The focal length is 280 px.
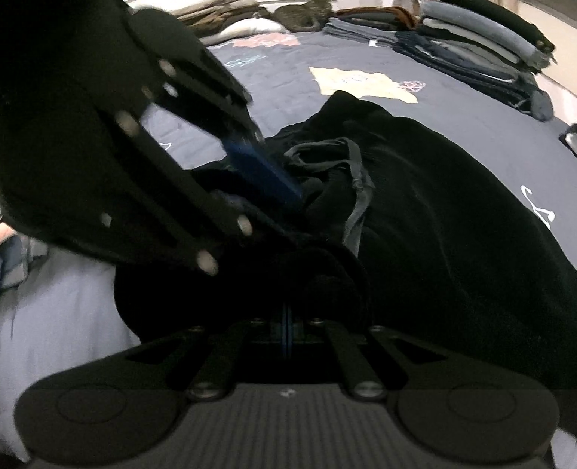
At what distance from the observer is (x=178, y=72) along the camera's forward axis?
9.3cm

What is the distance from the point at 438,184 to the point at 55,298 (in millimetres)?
371

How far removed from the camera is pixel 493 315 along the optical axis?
0.490 ft

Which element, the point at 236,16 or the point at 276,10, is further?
the point at 276,10

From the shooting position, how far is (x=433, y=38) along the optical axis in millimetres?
589

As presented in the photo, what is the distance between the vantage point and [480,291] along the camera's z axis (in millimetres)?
162

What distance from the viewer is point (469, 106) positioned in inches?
17.37

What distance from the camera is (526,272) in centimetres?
16.3

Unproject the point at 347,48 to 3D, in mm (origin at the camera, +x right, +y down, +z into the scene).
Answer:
(185, -581, 714)

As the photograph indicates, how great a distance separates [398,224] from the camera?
199mm

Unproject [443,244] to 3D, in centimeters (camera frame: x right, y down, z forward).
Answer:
(11.5, 0.7, 18.5)

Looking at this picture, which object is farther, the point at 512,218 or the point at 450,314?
the point at 512,218

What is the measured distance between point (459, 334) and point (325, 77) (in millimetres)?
529

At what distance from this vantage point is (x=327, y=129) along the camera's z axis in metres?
0.289

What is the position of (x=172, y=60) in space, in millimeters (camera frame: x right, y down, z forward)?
(-48, -72, 92)

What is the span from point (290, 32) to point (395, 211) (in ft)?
3.549

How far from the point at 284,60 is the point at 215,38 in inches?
17.47

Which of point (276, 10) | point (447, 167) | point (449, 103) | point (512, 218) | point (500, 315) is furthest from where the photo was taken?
point (276, 10)

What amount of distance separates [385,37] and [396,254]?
0.919 meters

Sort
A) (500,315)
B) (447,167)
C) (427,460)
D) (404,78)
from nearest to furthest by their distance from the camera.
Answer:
(427,460), (500,315), (447,167), (404,78)

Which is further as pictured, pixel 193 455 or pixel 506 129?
pixel 506 129

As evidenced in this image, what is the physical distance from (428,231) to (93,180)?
20.6 centimetres

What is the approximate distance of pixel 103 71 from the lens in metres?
0.062
